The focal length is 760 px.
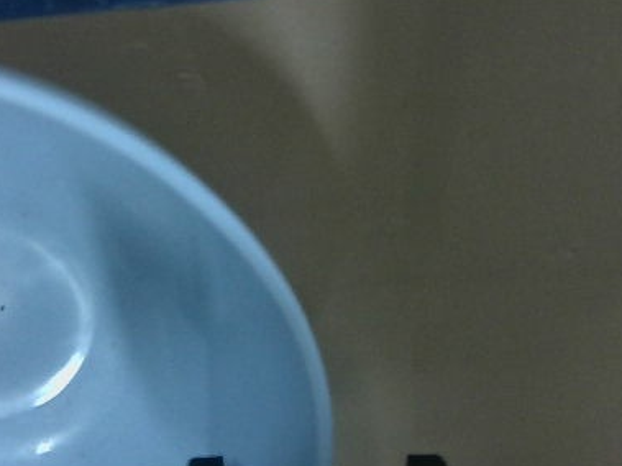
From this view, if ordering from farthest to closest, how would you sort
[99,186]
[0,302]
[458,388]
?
[458,388] > [0,302] > [99,186]

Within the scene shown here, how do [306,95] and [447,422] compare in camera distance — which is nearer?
[306,95]

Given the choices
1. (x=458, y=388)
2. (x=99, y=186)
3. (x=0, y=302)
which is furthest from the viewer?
(x=458, y=388)

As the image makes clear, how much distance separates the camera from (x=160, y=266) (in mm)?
148

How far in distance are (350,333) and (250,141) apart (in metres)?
0.050

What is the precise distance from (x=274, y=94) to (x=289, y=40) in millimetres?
11

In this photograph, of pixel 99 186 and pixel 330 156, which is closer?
pixel 99 186

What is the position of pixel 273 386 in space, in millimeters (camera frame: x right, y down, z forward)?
(-7, 28, 139)

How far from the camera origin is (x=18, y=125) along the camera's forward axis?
12.9 centimetres

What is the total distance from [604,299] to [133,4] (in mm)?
119

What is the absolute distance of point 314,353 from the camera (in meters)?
0.135

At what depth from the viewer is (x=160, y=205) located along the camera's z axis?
137 millimetres

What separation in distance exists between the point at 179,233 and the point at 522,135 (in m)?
0.074

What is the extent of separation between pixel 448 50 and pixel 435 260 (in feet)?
0.147

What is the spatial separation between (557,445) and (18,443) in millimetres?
126

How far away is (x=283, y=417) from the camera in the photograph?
0.450 feet

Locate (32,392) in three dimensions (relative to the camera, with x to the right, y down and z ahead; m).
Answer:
(-0.062, 0.036, 0.166)

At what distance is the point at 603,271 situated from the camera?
172mm

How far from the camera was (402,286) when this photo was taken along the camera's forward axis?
0.170 m

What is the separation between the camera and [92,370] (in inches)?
6.48

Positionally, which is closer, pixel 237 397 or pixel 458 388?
pixel 237 397

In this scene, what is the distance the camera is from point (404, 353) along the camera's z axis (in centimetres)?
17.6

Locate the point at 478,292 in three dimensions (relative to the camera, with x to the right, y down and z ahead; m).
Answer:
(0.037, 0.013, 0.172)
